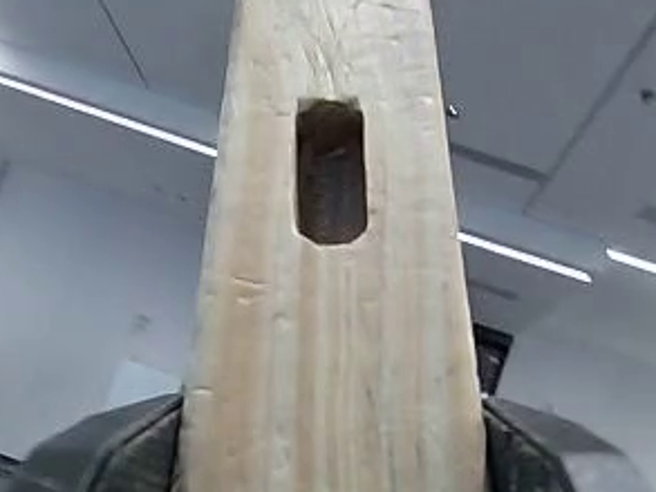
the surface at column 256, row 298 z-depth ... 101 mm.
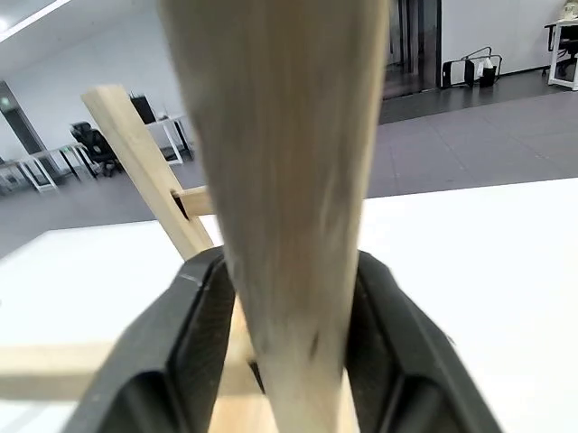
the surface at column 144, row 186 z-depth ... 180 mm.
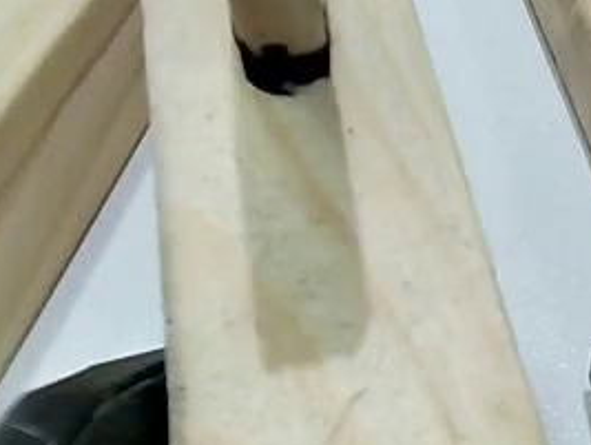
the surface at column 450, row 1 z-depth ... 159 mm.
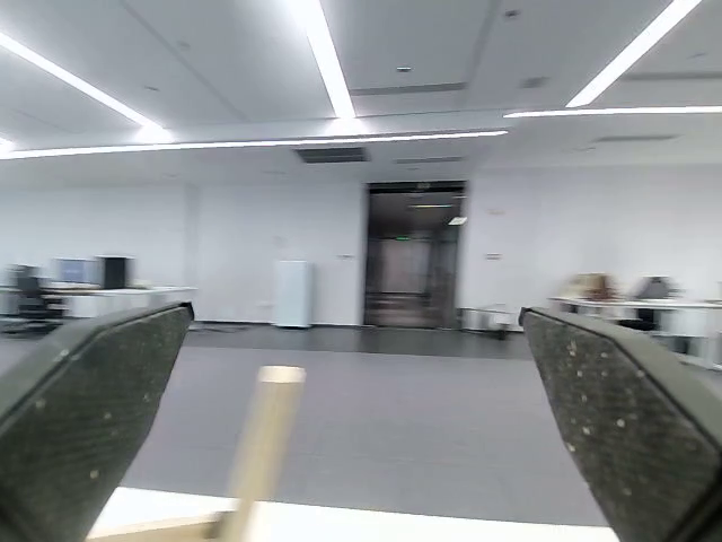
the surface at column 665, row 515 z-depth ... 65 mm.
